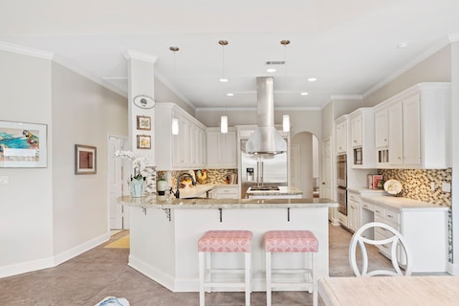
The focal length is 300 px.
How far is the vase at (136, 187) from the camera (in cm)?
368.6
